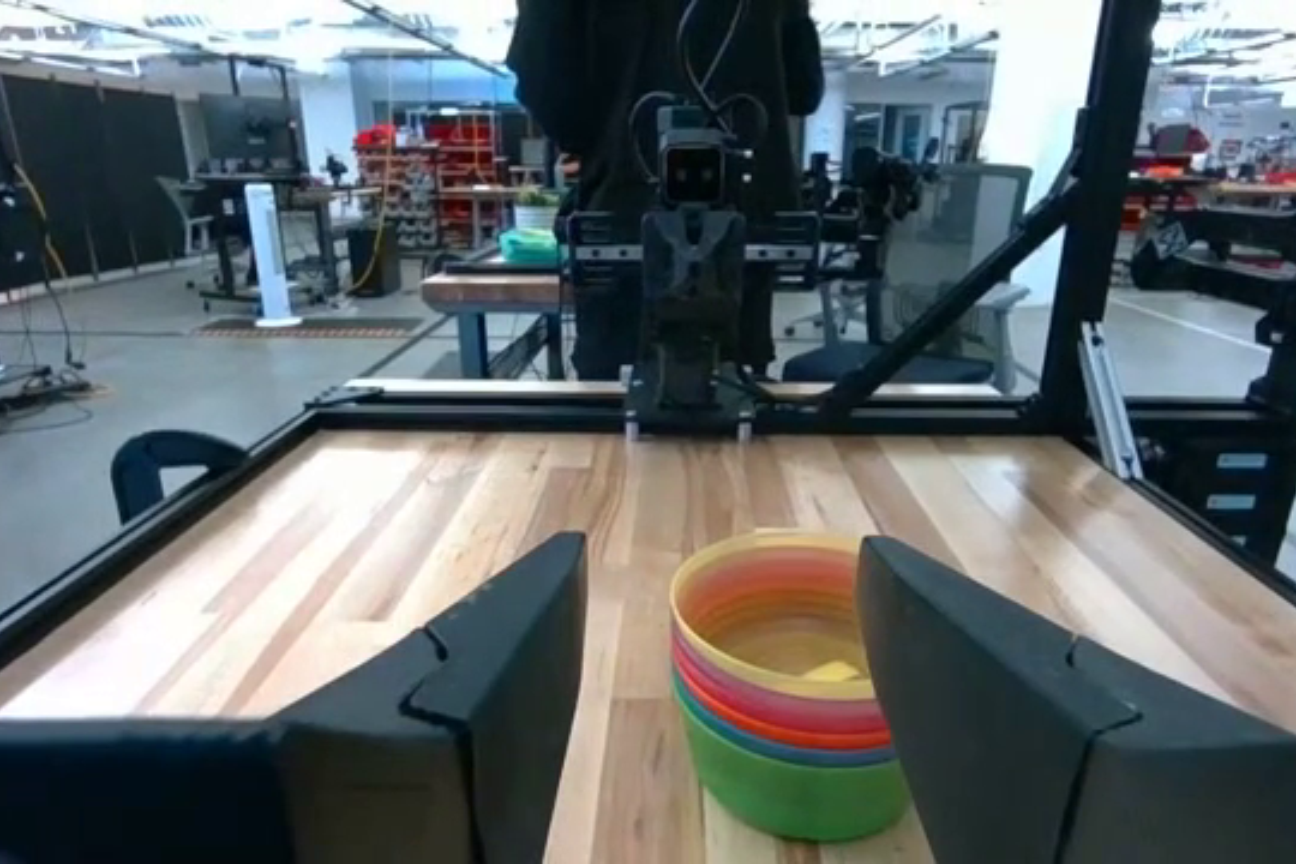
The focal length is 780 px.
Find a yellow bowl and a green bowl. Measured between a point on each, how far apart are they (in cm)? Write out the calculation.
Yellow bowl: pixel (781, 649), depth ≈ 37.6 cm
Green bowl: pixel (829, 805), depth ≈ 29.9 cm
Gap across the image ≈ 4.1 cm
Depth gap = 37.6 − 29.9 = 7.7 cm
Distance = √(gap across the image² + depth gap²) = √(4.1² + 7.7²) = 8.7 cm
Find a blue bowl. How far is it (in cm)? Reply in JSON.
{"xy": [790, 754], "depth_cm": 29.3}
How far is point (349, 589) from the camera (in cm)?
49.1
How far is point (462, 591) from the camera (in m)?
0.491
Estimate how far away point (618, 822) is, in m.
0.317
